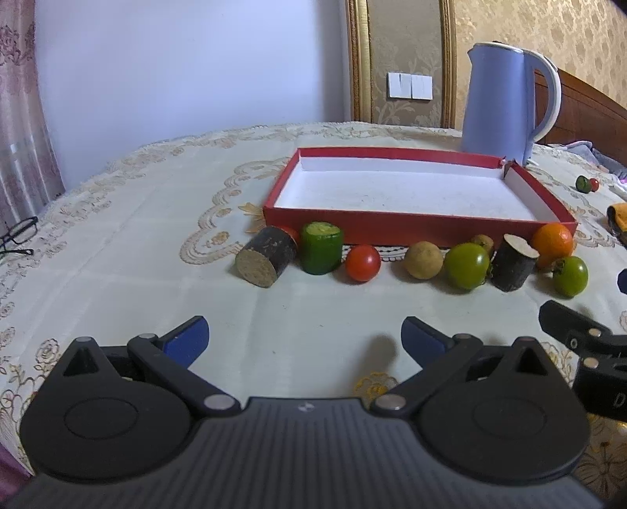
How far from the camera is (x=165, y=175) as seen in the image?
45.3 cm

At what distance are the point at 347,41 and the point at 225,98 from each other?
45.7 centimetres

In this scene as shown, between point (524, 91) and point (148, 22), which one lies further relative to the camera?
point (148, 22)

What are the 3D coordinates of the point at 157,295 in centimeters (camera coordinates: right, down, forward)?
(-11.5, 3.7, 20.4)

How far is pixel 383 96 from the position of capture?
2.848 ft

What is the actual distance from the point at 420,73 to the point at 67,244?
3.524ft

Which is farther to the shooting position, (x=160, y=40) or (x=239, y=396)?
(x=160, y=40)

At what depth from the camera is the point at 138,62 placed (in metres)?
0.754

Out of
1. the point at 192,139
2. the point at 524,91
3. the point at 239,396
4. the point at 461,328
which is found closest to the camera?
the point at 239,396

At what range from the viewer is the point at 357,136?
1.861 ft

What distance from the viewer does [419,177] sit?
0.361 m

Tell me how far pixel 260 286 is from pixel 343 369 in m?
0.090

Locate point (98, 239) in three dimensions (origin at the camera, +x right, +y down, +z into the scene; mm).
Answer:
(-248, -10, 287)

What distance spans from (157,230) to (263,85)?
0.803m

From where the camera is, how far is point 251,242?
0.203m

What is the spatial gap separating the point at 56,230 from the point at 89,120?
82.4 centimetres

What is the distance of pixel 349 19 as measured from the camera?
71.0 centimetres

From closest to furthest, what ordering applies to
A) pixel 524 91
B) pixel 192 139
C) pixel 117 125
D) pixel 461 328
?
pixel 461 328 → pixel 524 91 → pixel 192 139 → pixel 117 125

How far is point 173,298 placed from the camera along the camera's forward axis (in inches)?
7.93

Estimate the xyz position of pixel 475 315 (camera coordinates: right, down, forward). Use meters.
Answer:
(0.115, 0.046, 0.171)

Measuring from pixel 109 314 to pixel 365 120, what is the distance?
0.927 metres

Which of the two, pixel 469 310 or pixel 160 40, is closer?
pixel 469 310

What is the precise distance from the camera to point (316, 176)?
38.3 cm
